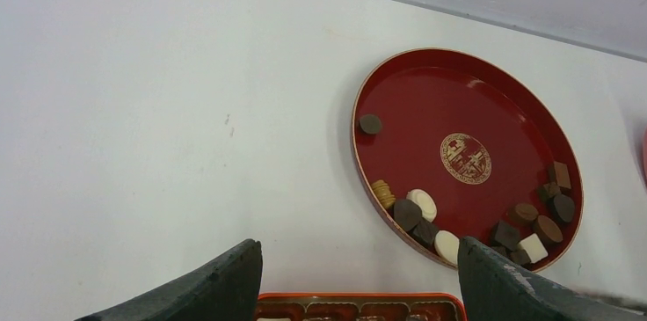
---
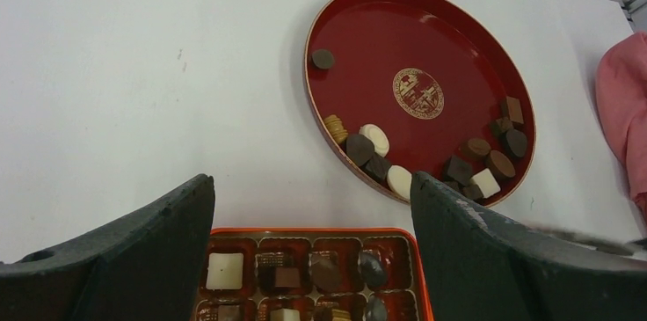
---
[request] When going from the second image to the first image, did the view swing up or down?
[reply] Up.
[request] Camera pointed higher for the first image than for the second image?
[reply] Yes.
